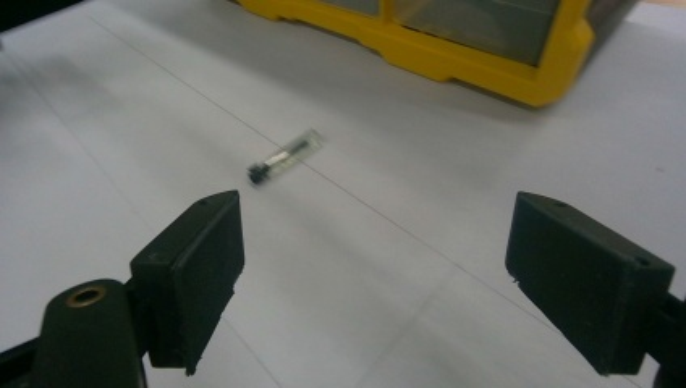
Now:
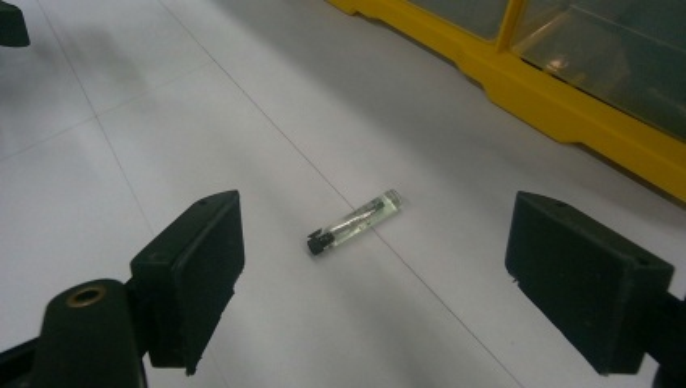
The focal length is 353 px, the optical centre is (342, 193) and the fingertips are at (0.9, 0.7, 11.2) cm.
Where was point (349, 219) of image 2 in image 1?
[279, 153]
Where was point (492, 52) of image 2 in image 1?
[380, 24]
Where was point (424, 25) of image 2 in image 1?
[329, 15]
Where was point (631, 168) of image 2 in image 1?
[489, 87]
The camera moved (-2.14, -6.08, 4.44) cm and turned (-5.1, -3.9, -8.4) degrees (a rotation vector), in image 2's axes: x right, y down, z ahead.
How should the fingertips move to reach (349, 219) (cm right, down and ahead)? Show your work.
In image 1: (279, 153)
Lens distortion: small
Without the rotation = (279, 153) rotated by (5.1, 3.9, 8.4) degrees = (312, 114)
Shift in y = 114 - 219 = -105 px
Pixels from centre = 114 - 193 = -79 px
Depth = (focal length × move down - pixels from centre × move ahead) / shift = (353 × (-6.08) - (-79) × 4.44) / (-105) = (-2146.24 - (-350.76)) / (-105) = -1795.48 / (-105) = 17.1 cm
Right of the camera = (x - centre x) × depth / focal length = (349 - 342) × 17.1 / 353 = 0.3 cm
Down from the camera = (y - centre y) × depth / focal length = (219 - 193) × 17.1 / 353 = 1.3 cm
Offset = (right, down, depth) - fingertips = (0.3, 1.3, 17.1) - (0.9, 0.7, 11.2) = (-0.6, 0.6, 5.9) cm
Between the fingers? no
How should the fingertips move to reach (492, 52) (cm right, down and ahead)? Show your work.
In image 1: (380, 24)
Lens distortion: small
Without the rotation = (380, 24) rotated by (5.1, 3.9, 8.4) degrees = (435, -9)
Shift in y = -9 - 52 = -61 px
Pixels from centre = -9 - 193 = -202 px
Depth = (focal length × move down - pixels from centre × move ahead) / shift = (353 × (-6.08) - (-202) × 4.44) / (-61) = (-2146.24 - (-896.88)) / (-61) = -1249.36 / (-61) = 20.5 cm
Right of the camera = (x - centre x) × depth / focal length = (492 - 342) × 20.5 / 353 = 8.7 cm
Down from the camera = (y - centre y) × depth / focal length = (52 - 193) × 20.5 / 353 = -8.2 cm
Offset = (right, down, depth) - fingertips = (8.7, -8.2, 20.5) - (0.9, 0.7, 11.2) = (7.8, -8.9, 9.3) cm
Between the fingers? no
